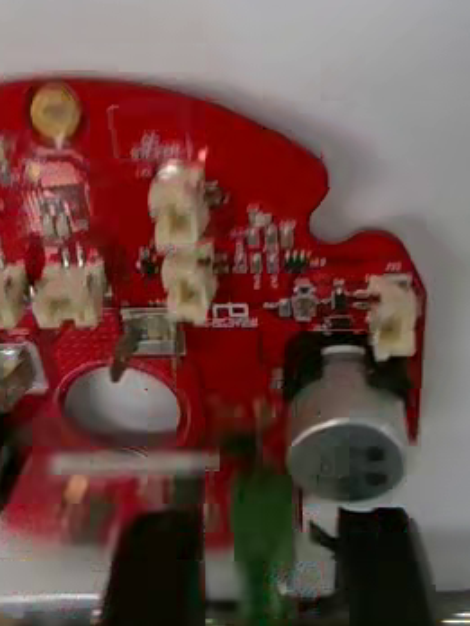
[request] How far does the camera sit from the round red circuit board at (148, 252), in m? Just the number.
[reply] 0.096
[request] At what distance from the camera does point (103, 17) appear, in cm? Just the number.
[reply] 9.2
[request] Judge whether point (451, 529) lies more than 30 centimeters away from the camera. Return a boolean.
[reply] False
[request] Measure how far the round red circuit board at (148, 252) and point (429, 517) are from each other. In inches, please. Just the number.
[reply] 2.9
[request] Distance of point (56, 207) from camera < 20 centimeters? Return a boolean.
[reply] True
